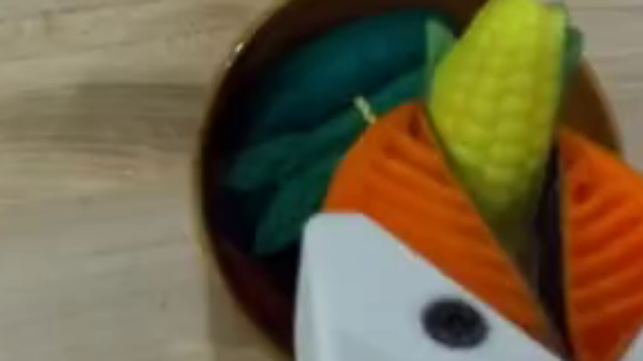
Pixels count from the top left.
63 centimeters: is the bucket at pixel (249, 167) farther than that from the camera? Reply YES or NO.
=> NO
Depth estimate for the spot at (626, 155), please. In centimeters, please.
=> 37.3 centimeters
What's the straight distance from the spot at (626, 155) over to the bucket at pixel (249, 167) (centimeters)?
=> 18.0 centimeters
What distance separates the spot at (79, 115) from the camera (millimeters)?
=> 338 millimeters
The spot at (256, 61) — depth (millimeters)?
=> 308 millimeters
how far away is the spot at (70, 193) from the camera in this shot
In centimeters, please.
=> 33.2 centimeters
